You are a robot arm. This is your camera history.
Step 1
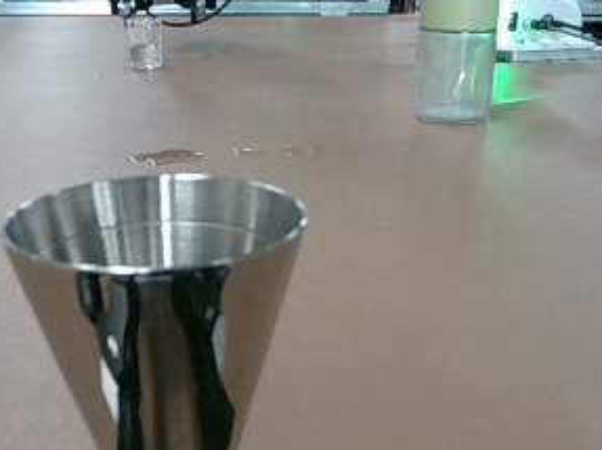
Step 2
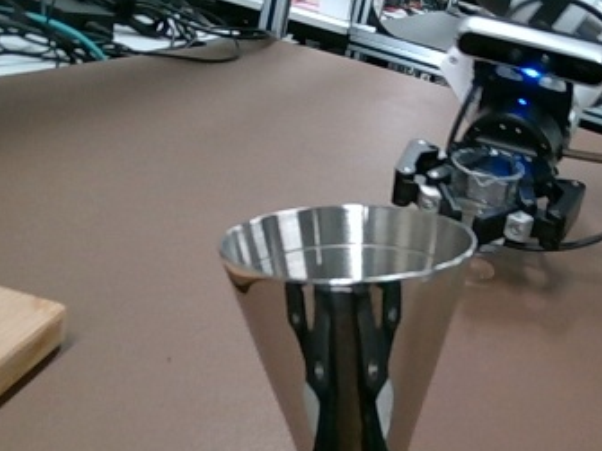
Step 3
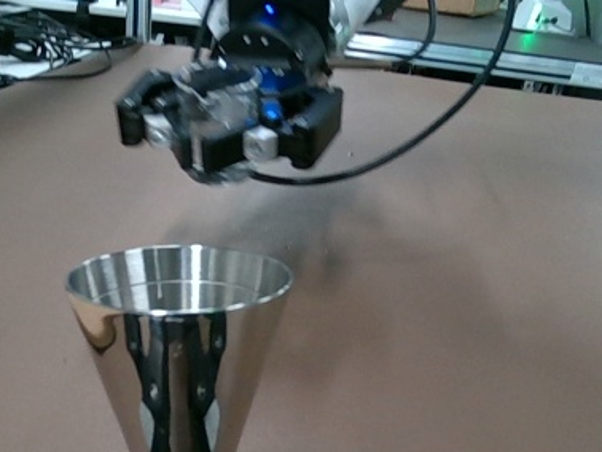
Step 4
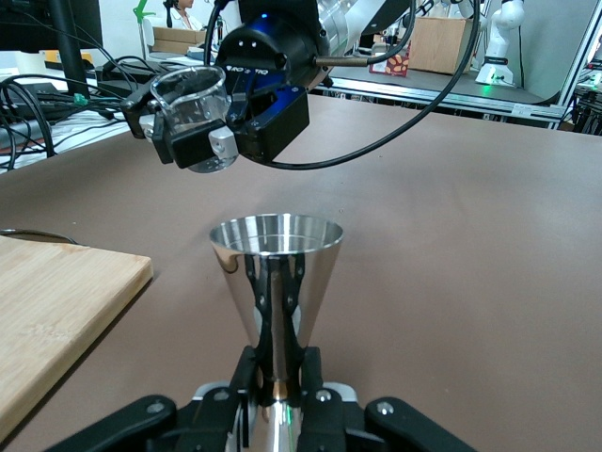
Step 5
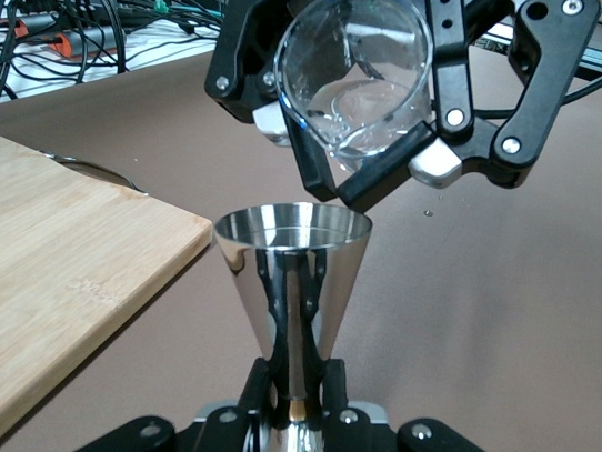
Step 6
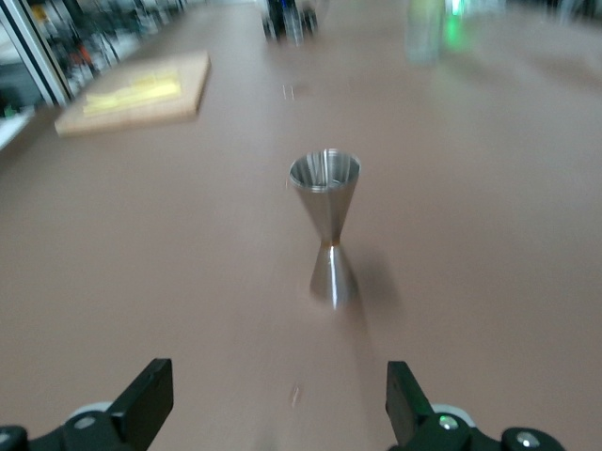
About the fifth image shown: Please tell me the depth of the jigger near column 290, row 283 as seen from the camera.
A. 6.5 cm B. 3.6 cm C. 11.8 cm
C
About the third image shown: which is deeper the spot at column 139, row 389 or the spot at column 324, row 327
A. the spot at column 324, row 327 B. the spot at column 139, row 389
A
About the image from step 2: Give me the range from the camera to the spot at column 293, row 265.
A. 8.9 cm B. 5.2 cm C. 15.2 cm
C
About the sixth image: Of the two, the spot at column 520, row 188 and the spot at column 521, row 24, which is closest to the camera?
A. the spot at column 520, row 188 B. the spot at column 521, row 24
A
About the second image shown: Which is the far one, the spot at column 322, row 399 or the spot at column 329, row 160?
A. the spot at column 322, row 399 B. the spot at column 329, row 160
B
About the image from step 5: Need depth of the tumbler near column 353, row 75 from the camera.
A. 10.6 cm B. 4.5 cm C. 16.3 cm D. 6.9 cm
C
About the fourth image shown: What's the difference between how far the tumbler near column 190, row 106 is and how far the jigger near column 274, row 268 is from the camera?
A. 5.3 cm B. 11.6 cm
B
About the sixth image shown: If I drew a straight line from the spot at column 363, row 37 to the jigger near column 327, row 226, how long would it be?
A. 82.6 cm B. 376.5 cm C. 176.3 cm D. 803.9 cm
A
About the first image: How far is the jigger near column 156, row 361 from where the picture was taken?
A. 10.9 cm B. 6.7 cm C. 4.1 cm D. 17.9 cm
A
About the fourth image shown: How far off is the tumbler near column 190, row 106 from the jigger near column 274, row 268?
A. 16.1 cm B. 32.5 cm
A
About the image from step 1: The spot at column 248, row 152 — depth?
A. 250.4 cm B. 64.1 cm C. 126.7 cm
B
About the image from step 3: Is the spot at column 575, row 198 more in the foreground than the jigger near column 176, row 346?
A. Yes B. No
B
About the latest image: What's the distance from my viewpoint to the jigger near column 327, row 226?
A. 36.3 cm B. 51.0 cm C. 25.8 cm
C
